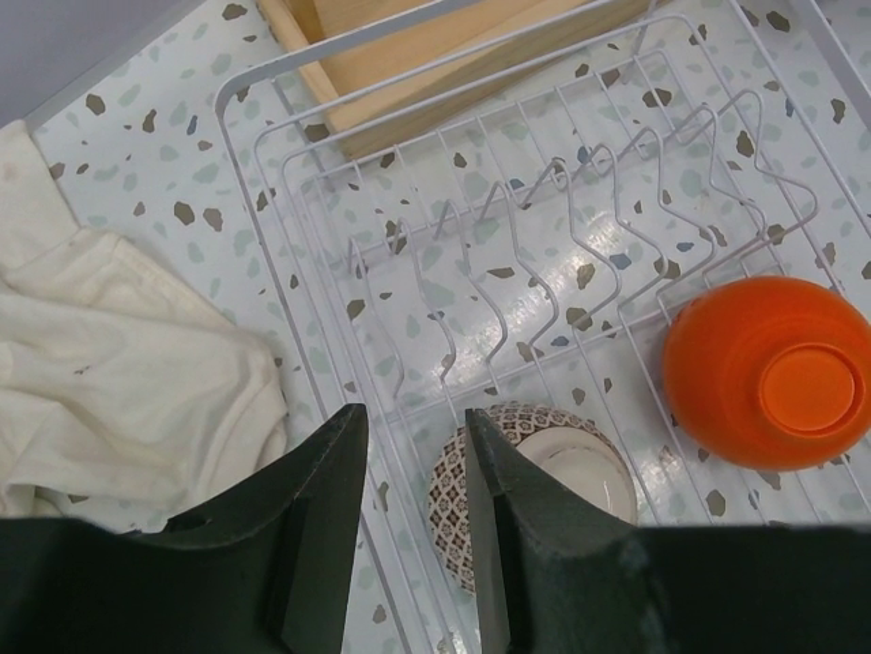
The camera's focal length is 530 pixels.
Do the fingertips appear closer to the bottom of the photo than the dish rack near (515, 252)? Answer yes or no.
Yes.

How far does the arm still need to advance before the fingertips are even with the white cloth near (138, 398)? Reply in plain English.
10.8 cm from the fingertips.

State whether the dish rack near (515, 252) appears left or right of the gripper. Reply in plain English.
Looks like right.

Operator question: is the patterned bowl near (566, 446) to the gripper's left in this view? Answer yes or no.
No

